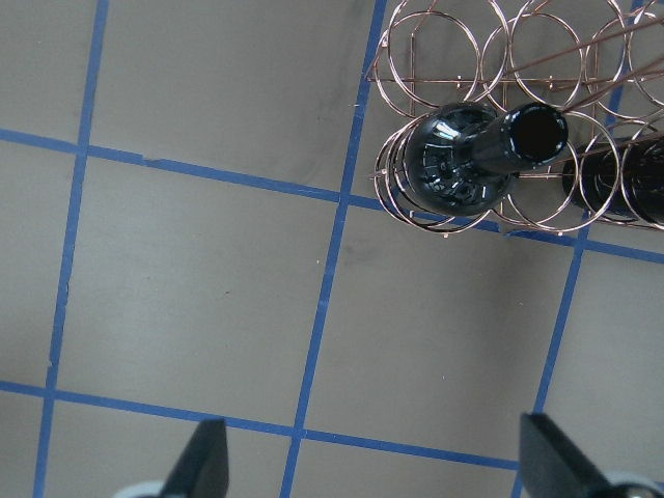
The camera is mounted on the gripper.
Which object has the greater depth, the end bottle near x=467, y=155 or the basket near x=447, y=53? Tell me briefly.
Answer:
Probably the basket.
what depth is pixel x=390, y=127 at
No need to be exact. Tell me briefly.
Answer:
Maybe 0.45 metres.
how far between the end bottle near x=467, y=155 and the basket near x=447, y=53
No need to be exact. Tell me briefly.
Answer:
I get 0.22 metres.
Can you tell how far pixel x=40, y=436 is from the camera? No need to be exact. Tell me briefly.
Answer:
0.47 metres or so.
